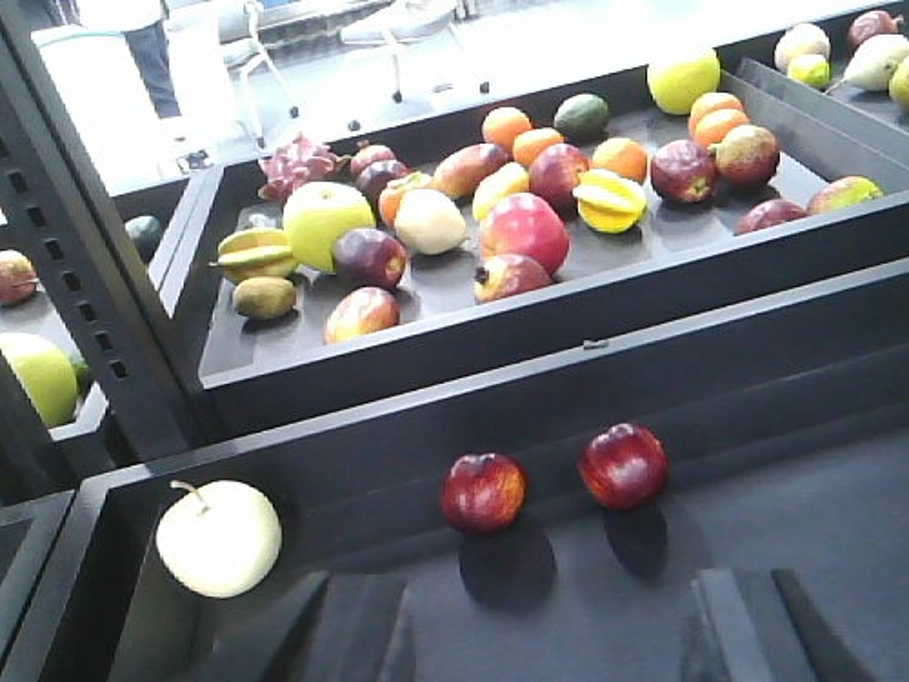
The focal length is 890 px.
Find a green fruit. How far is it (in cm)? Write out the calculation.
Location: (582, 117)
Endpoints: (555, 117), (609, 117)
Apparent span = 609 - 555 = 54 px
Physical span ≈ 8.4 cm
Distance from the camera = focal length × physical span / apparent span = 890 × 8.4 / 54 = 138.4 cm
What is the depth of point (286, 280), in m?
1.06
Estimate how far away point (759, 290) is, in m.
0.86
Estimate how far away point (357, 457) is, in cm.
73.1
